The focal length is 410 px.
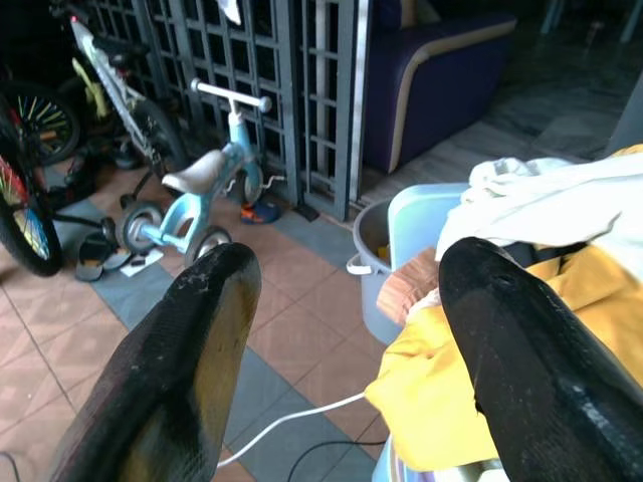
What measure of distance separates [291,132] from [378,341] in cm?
61.3

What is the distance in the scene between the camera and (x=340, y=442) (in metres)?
0.776

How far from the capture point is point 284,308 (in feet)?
3.249

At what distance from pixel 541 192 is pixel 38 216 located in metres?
1.149

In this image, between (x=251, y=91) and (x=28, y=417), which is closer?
(x=28, y=417)

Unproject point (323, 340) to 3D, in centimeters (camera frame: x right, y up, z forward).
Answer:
(-1.1, -23.7, 93.1)

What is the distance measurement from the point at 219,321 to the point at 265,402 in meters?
0.835

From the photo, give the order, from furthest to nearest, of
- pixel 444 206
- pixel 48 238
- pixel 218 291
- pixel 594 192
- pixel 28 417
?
pixel 48 238 > pixel 28 417 > pixel 444 206 > pixel 594 192 > pixel 218 291

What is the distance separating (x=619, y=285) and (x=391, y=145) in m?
1.180

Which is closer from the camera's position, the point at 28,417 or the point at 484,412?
the point at 484,412

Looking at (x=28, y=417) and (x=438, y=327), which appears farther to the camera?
(x=28, y=417)

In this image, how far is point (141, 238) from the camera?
108.3cm

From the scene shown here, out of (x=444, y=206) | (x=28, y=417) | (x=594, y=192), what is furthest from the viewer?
(x=28, y=417)

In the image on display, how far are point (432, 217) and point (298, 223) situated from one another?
0.859 metres

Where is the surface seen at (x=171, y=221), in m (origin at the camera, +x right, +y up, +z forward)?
(-0.418, 0.045, 1.074)

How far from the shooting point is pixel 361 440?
78.0 cm

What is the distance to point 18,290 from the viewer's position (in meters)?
1.021

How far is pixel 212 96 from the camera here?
1.291m

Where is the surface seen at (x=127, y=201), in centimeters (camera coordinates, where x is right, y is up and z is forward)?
(-58.9, 10.8, 117.6)

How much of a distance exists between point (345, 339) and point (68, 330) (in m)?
0.654

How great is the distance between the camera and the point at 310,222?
1.209 m

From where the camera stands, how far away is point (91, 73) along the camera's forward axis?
1.392 meters

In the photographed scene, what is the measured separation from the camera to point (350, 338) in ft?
3.070
